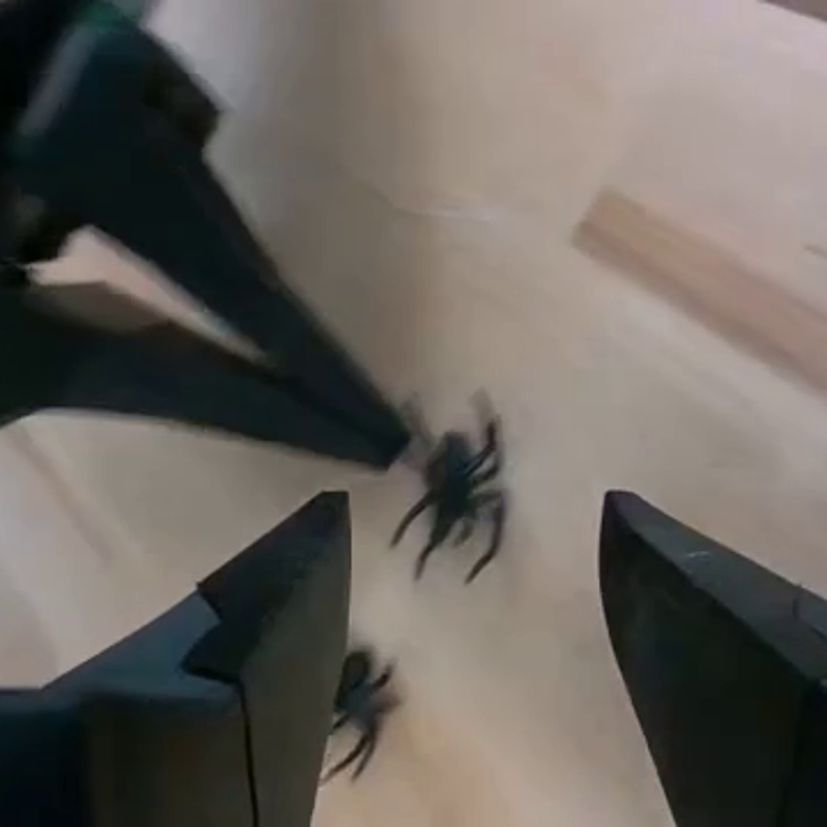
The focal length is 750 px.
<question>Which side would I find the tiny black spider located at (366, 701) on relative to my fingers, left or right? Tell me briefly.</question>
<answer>It's left for the tiny black spider located at (366, 701).</answer>
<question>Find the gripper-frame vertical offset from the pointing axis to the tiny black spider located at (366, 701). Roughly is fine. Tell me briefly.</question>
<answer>Looks like 6 centimeters down.</answer>
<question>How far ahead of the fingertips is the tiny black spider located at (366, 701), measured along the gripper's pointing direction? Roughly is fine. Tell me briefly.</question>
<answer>About 3 centimeters.</answer>
